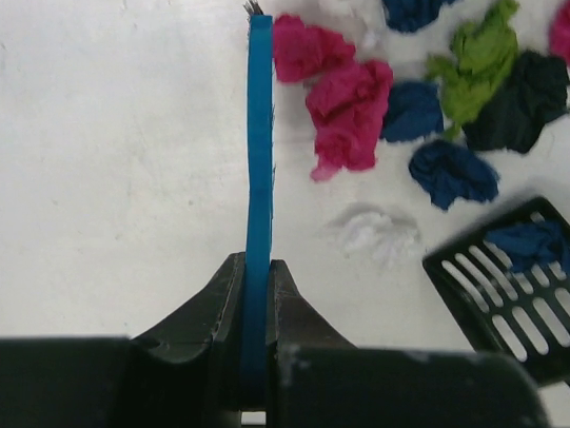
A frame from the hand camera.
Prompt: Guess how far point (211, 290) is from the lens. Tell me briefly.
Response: Somewhere near 108 millimetres.

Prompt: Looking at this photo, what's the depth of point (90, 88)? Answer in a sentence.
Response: It's about 274 millimetres away.

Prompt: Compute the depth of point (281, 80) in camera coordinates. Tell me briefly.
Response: Around 253 millimetres.

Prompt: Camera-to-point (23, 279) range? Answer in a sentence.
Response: It's 364 millimetres away.

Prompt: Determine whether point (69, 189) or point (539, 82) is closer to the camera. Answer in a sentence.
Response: That would be point (539, 82).

